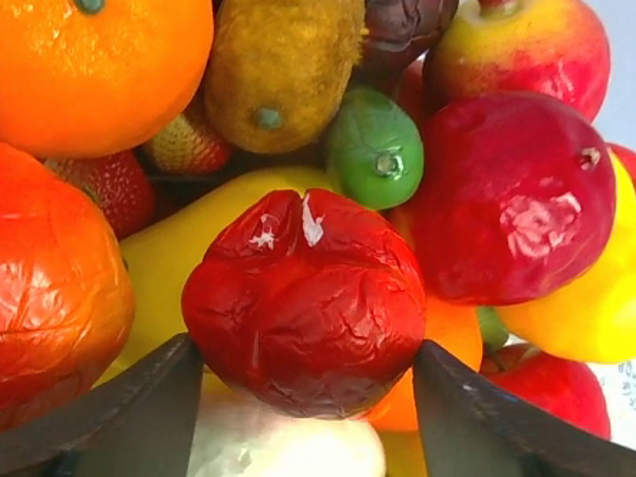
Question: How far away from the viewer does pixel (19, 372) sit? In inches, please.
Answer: 4.5 inches.

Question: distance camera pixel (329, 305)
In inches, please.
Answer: 4.7 inches.

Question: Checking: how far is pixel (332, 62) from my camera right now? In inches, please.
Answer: 6.4 inches.

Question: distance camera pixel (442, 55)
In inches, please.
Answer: 9.1 inches.

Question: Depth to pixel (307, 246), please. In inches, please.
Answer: 5.1 inches.

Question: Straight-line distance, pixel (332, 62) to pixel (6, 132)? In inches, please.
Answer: 3.4 inches.

